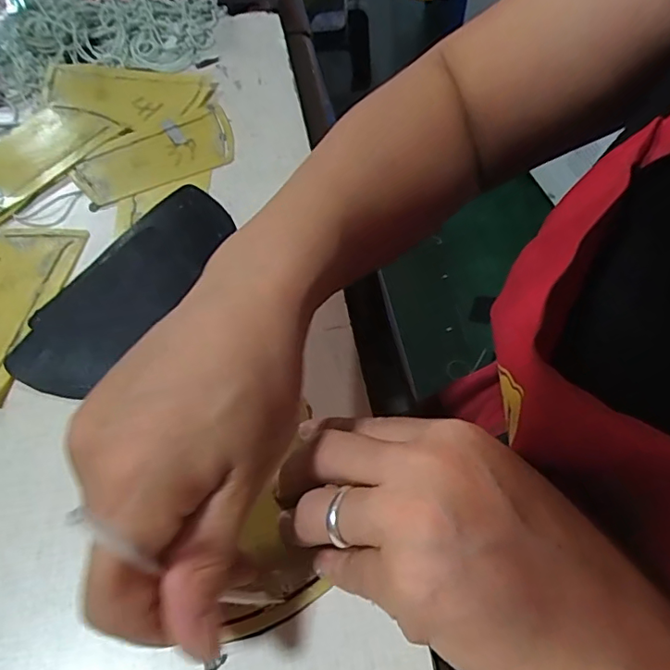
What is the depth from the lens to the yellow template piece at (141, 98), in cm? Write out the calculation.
Edge pixels: (47, 88), (209, 100)
True size across the view ≈ 12.7 cm
Size in the image = √((209 − 47)² + (100 − 88)²) = 162 px
Focal length ≈ 530 px
Distance from the camera = focal length × true size ÷ size in the image = 530 × 12.7 ÷ 162 = 41.5 cm
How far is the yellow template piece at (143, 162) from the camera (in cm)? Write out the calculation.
Edge pixels: (83, 192), (232, 129)
True size across the view ≈ 11.6 cm
Size in the image = √((232 − 83)² + (192 − 129)²) = 162 px
Distance from the camera = focal length × true size ÷ size in the image = 530 × 11.6 ÷ 162 = 38.0 cm
